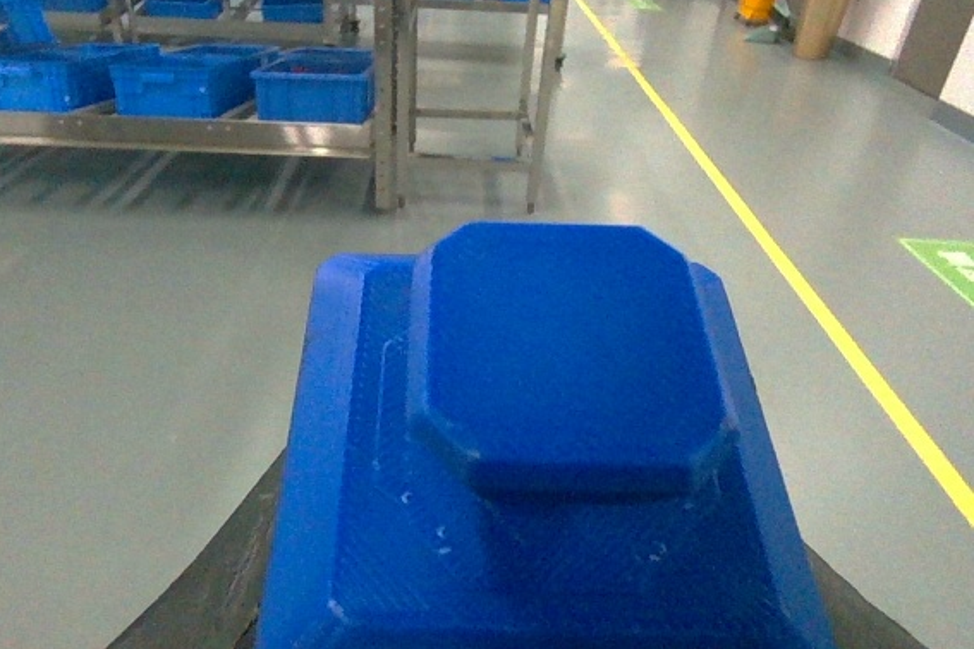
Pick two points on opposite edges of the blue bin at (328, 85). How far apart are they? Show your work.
Actual size ≈ 35.8 cm
Edges: (256, 85), (373, 85)
Apparent size = 373 − 256 = 117 px
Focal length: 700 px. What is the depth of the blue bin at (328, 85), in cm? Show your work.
Distance from the camera = focal length × actual size / apparent size = 700 × 35.8 / 117 = 214.2 cm
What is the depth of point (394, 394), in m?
0.067
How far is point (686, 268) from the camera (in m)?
0.073
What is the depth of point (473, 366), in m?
0.061
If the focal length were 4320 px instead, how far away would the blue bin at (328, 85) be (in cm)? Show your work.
Distance from the camera = focal length × actual size / apparent size = 4320 × 35.8 / 117 = 1321.8 cm
